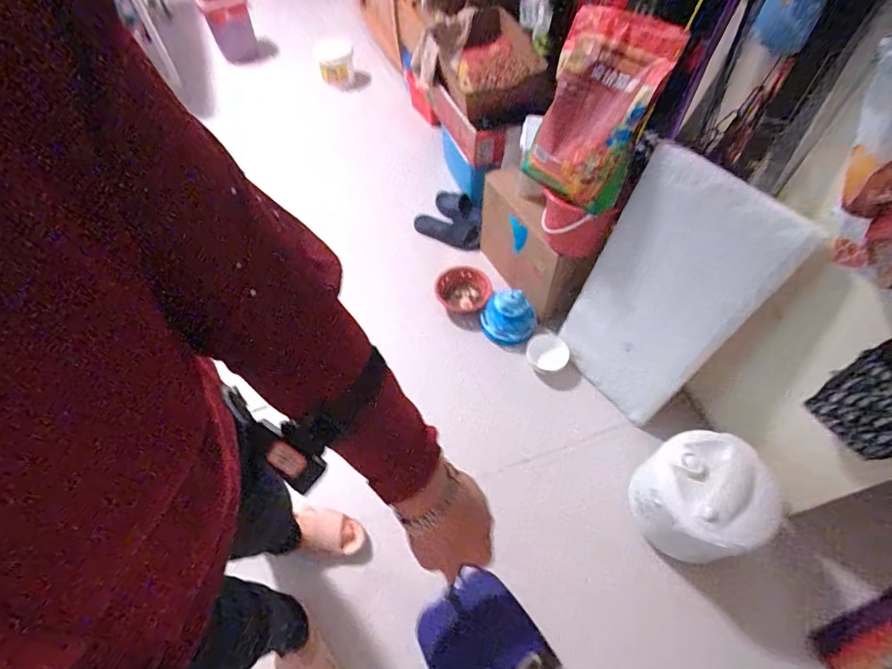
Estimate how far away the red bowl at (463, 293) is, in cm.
156.5
